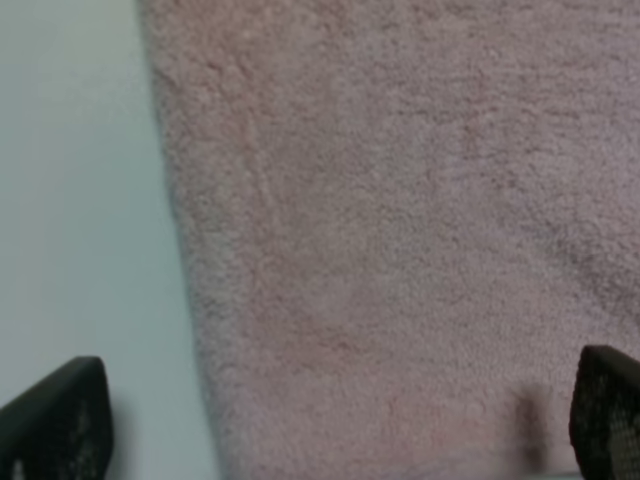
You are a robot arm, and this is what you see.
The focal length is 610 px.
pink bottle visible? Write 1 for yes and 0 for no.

0

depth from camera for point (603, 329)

14.3 cm

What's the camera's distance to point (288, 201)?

13.5 cm

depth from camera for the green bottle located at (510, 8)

Green bottle not visible

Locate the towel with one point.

(400, 230)

